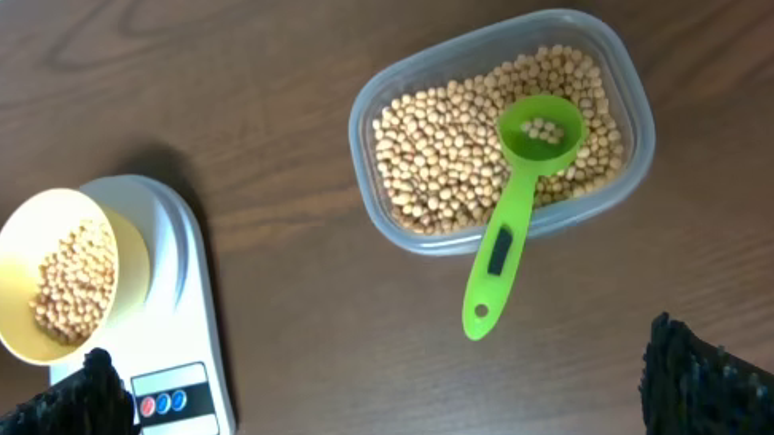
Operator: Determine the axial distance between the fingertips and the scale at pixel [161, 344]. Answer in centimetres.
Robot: Still 24 centimetres.
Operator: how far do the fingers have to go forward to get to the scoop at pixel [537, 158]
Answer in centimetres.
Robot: 20 centimetres from the fingertips.
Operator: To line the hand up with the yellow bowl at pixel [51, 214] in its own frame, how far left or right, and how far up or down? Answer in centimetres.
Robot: Move the gripper 24 centimetres to the left and 9 centimetres down.
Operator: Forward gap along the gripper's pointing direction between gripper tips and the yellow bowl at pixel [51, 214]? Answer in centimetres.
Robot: Roughly 27 centimetres ahead of the tips.
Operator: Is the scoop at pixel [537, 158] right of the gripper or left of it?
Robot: Should be right.
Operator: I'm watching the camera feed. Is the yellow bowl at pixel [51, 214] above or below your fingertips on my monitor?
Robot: The yellow bowl at pixel [51, 214] appears above the fingertips in the camera image.
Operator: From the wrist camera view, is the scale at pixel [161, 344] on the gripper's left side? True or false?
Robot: True
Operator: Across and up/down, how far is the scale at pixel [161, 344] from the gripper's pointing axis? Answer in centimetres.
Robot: Aligning the claw with the scale at pixel [161, 344] in the gripper's frame takes 16 centimetres to the left and 19 centimetres down.
